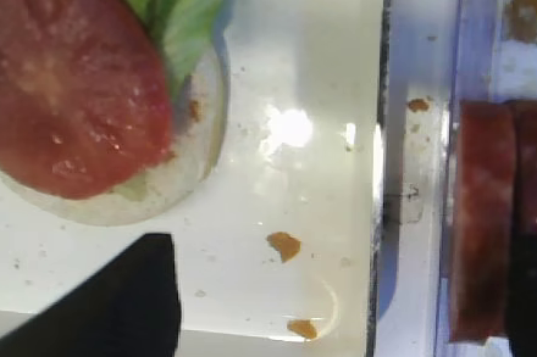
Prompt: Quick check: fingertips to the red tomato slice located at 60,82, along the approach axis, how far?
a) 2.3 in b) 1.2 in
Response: a

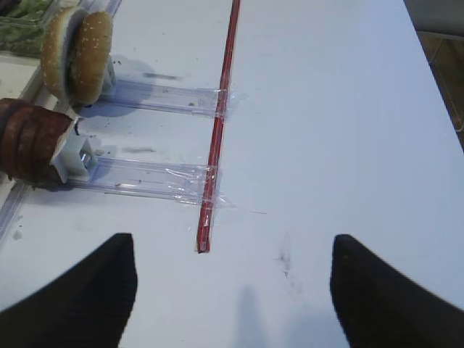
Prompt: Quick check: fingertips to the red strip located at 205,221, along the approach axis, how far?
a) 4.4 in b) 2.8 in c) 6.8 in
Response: c

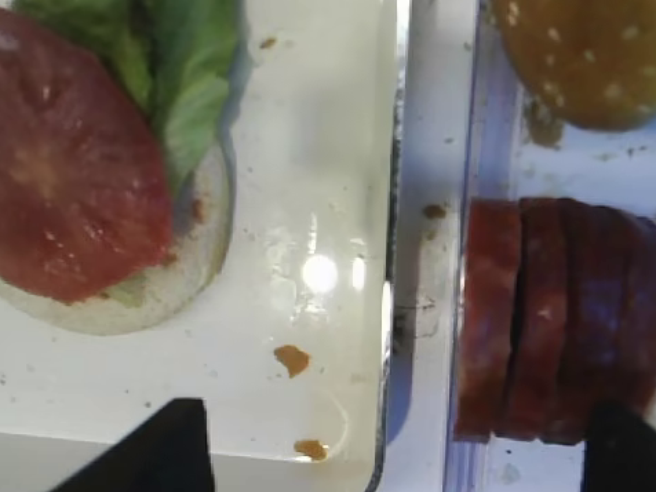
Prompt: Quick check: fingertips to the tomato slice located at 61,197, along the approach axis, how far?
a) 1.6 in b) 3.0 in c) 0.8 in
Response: b

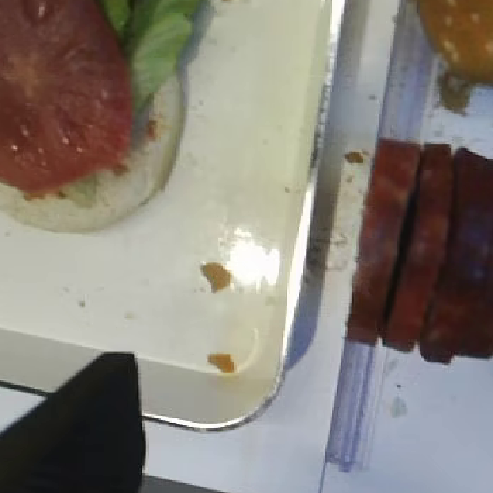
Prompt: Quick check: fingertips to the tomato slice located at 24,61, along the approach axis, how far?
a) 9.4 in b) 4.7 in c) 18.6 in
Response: b

